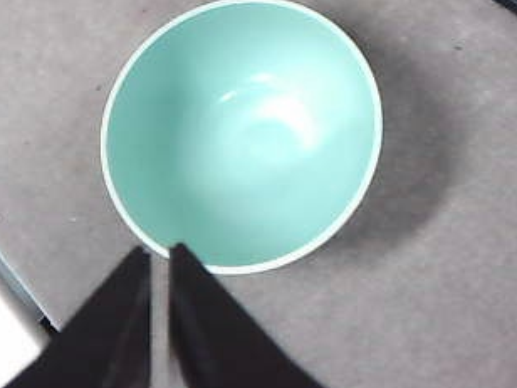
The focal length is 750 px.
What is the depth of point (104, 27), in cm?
42.2
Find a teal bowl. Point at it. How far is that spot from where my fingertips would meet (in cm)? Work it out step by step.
Where the fingertips would meet: pixel (162, 270), depth ≈ 12.3 cm
Teal bowl: pixel (240, 123), depth ≈ 37.1 cm
Ahead = object depth - fingertip depth = 37.1 - 12.3 = 24.8 cm
Right of the fingertips ≈ 4.1 cm
Down from the fingertips ≈ -1.2 cm
Distance = √(ahead² + right² + down²) = √(24.8² + 4.1² + (-1.2)²) = 25.2 cm
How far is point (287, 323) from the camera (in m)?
0.335
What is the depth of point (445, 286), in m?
0.317
